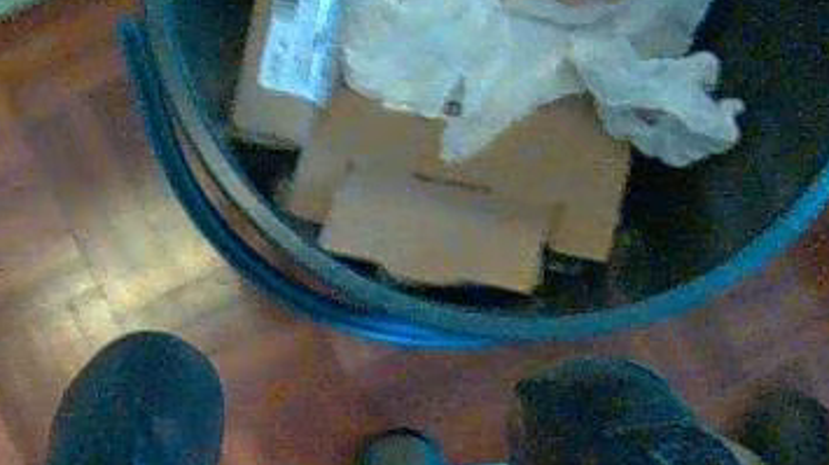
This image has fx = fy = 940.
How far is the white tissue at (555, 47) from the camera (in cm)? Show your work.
Actual span ≈ 17.0 cm
Edges: (344, 45), (687, 49)
Span in pixels = √((687 - 344)² + (49 - 45)²) = 343 px
Depth = focal length × actual span / span in pixels = 940 × 17.0 / 343 = 46.6 cm
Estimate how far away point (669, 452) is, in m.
0.07
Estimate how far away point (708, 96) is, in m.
0.45
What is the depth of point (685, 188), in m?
0.46
